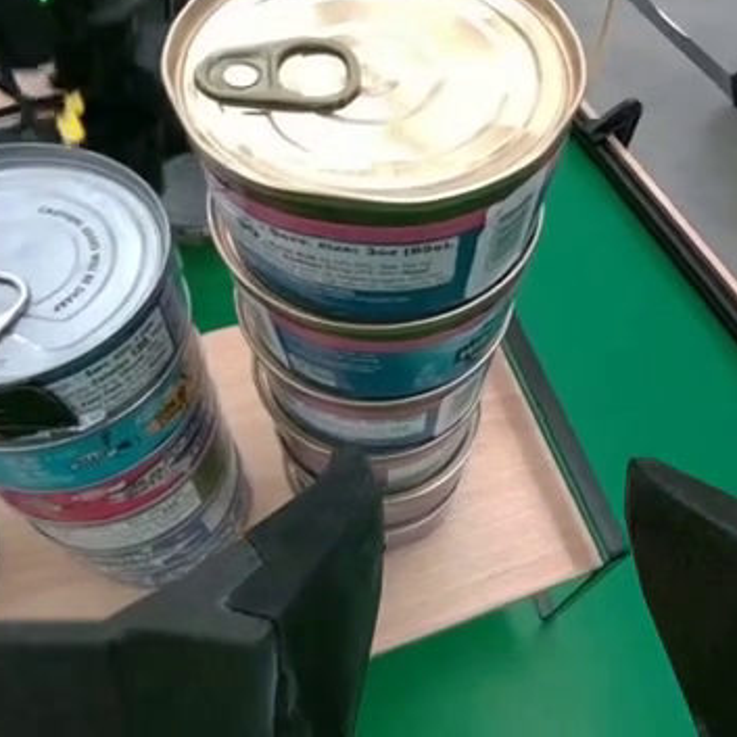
Please report the distance between the lens and the can at x=376, y=101.
[1] 4 cm [2] 9 cm [3] 6 cm [4] 14 cm
=> [4]
Does the blue tin at x=69, y=464 sit on the left-hand side of the gripper in this picture?
[1] No [2] Yes
=> [2]
Relative to the hand, does the can at x=376, y=101 fall on the left or right?
[1] right [2] left
=> [2]
